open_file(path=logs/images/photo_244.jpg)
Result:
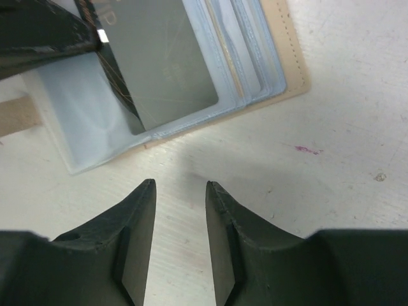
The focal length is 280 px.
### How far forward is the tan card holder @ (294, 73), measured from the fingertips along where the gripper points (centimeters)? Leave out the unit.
4.6

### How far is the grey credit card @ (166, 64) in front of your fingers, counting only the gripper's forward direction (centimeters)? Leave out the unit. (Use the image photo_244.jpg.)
5.7

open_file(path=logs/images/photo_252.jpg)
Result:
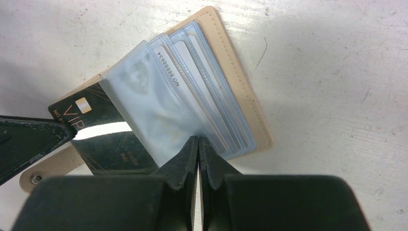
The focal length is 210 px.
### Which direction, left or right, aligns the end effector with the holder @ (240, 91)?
right

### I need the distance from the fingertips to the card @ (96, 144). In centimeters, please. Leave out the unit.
8.5

